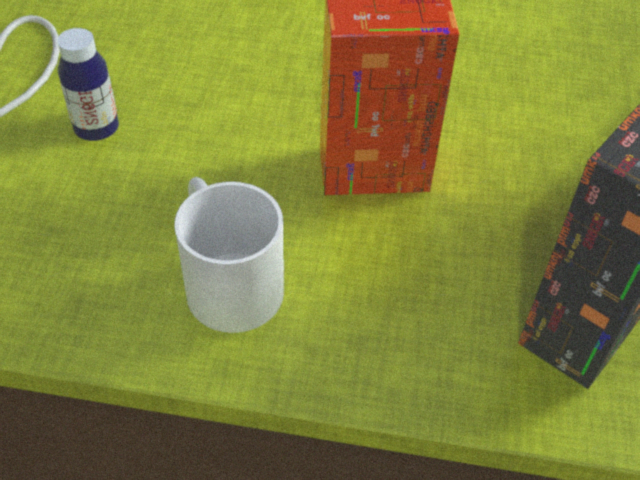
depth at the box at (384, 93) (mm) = 669
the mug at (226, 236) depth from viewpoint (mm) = 690
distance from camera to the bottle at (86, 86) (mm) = 744
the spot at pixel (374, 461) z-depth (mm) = 1368
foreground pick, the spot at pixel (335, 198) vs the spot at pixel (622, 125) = spot at pixel (622, 125)
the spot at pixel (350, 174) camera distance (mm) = 738
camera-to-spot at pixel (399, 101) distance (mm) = 677
